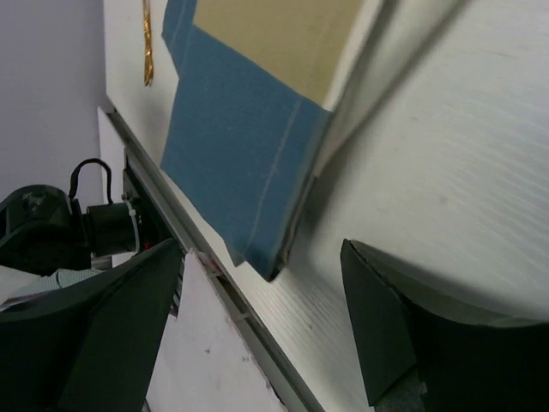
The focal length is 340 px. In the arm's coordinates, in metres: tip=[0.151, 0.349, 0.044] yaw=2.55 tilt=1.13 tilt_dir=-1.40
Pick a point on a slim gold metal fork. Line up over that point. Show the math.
Slim gold metal fork: pixel (149, 66)
Going straight down, the gripper lands at: (284, 244)
Gap right in the image ≈ -0.256 m
Gap up in the image ≈ 0.129 m
Image right, in the arm's axes = (cos(yaw), sin(yaw)) = (cos(2.55), sin(2.55)) = (-0.830, 0.558)
Image up, in the arm's axes = (-sin(yaw), cos(yaw)) = (-0.558, -0.830)
Move = gap right * image right + gap up * image up = -0.256 * (-0.830, 0.558) + 0.129 * (-0.558, -0.830) = (0.140, -0.250) m
New position = tip + move = (0.151, 0.349) + (0.140, -0.250) = (0.291, 0.099) m
Length of the move = sqrt(0.140^2 + (-0.250)^2) = 0.287 m
Already lined up (within 0.02 m)? 0.287 >= 0.02, so no
